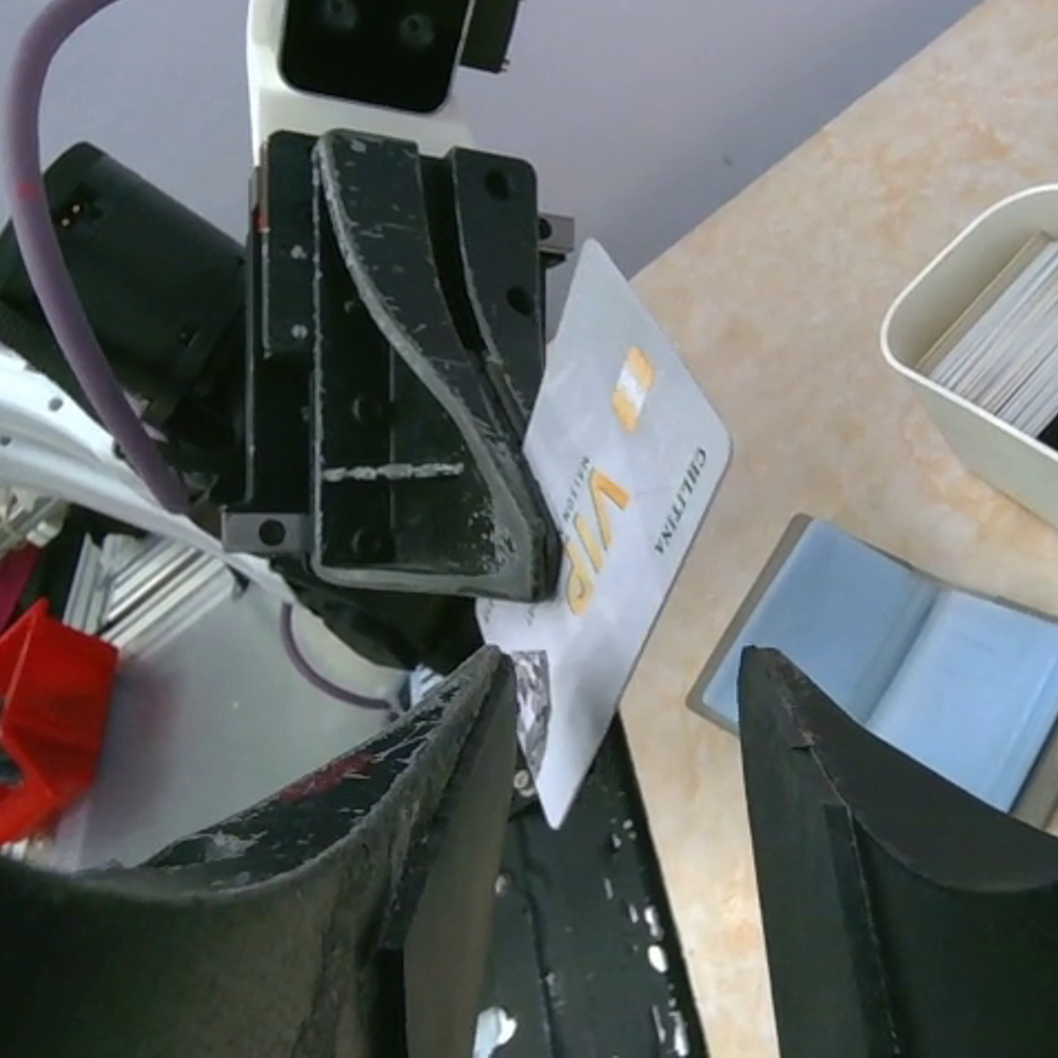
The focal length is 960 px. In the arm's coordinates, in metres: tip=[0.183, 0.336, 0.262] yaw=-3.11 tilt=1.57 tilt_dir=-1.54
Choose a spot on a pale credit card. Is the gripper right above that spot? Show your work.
Pale credit card: at (626, 435)
Where the gripper would land: (631, 664)
Offset right in the image ≈ 0.016 m
Offset up in the image ≈ 0.020 m
Image right, in the arm's axes = (cos(yaw), sin(yaw)) = (cos(-3.11), sin(-3.11)) = (-1.000, -0.032)
Image up, in the arm's axes = (-sin(yaw), cos(yaw)) = (0.032, -1.000)
Move = offset right × image right + offset up × image up = 0.016 × (-1.000, -0.032) + 0.020 × (0.032, -1.000) = (-0.015, -0.021) m
Target = tip + move = (0.183, 0.336) + (-0.015, -0.021) = (0.168, 0.315) m
Length of the move = √((-0.015)² + (-0.021)²) = 0.026 m
Lined up (within 0.02 m)? 0.026 ≥ 0.02, so no
